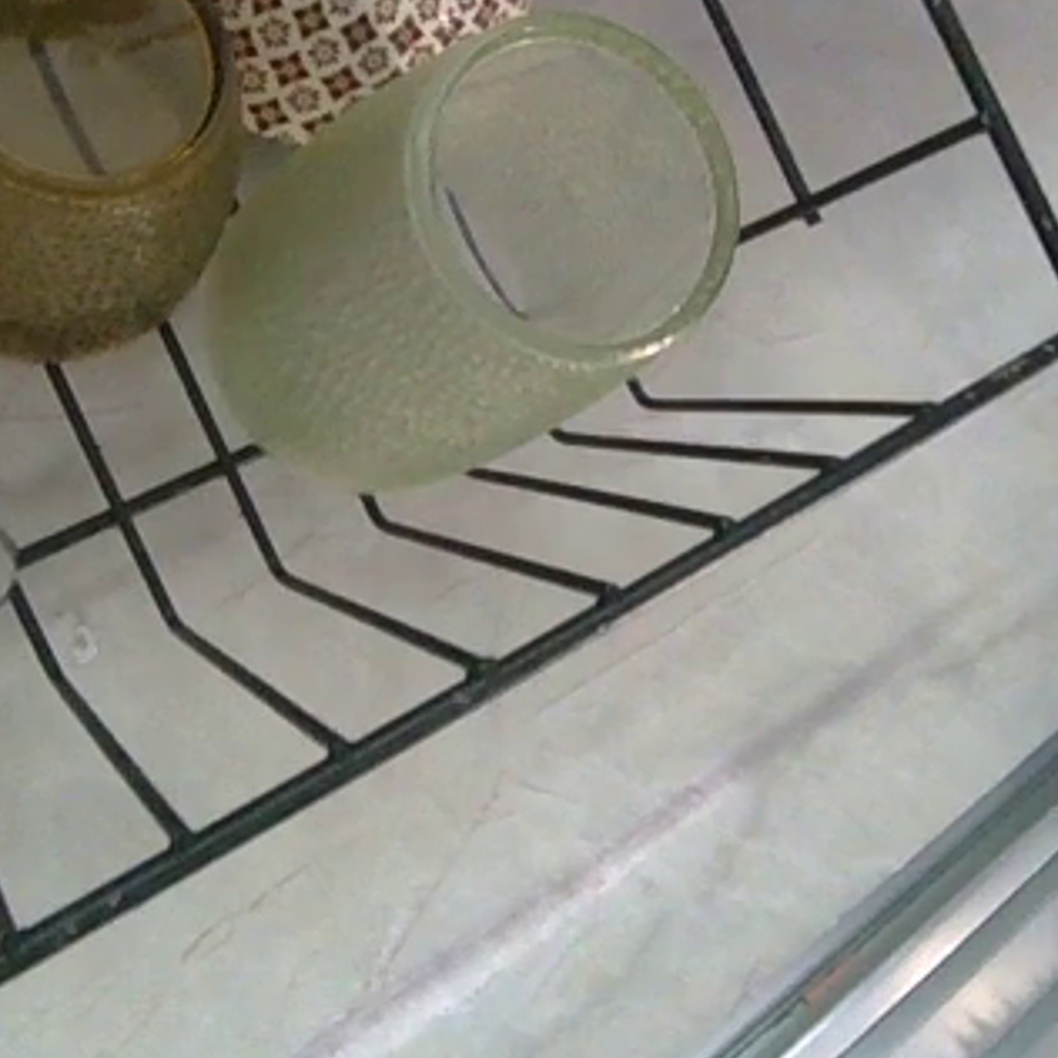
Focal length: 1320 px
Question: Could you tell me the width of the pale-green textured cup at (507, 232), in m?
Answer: roughly 0.062 m

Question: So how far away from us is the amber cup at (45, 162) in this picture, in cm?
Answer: Estimated at 20.9 cm.

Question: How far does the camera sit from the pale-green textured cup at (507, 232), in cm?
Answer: 20.0 cm, roughly.

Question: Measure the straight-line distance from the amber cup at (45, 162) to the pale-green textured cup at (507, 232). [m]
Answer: Somewhere around 0.075 m.

